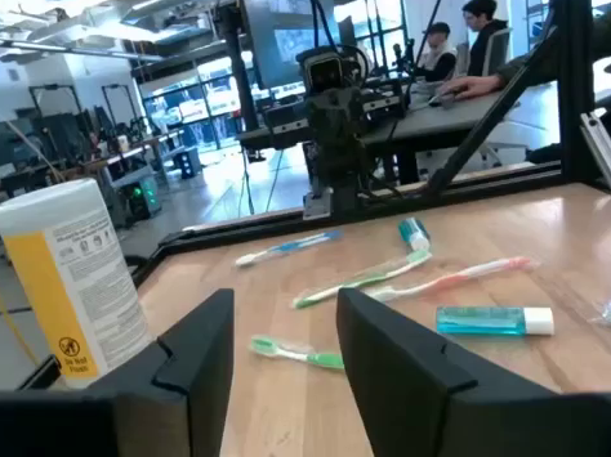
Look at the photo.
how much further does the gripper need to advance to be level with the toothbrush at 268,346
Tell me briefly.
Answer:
The toothbrush at 268,346: 27.3 cm.
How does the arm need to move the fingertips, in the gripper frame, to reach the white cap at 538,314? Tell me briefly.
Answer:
23.8 cm right, 13.2 cm down and 20.9 cm forward, relative to the hand.
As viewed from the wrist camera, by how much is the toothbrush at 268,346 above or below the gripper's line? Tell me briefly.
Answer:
You need 21.0 cm down.
